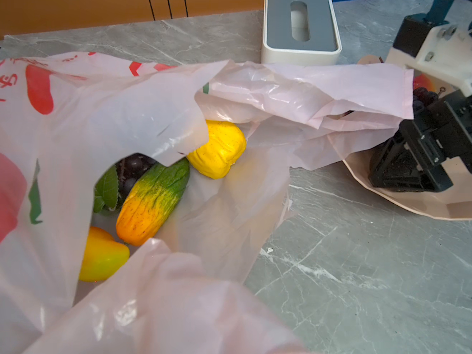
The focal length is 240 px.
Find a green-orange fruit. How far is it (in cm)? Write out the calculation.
Location: (153, 199)
Edge pixels: (134, 185), (171, 211)
Apparent span = √((171 − 134)² + (211 − 185)²) = 45 px
Real span ≈ 4.8 cm
Distance from the camera = focal length × real span / apparent span = 240 × 4.8 / 45 = 25.6 cm
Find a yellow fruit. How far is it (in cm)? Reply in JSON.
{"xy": [213, 158], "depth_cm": 28.3}
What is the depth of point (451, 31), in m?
0.22
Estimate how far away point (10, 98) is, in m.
0.15
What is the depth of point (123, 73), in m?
0.19
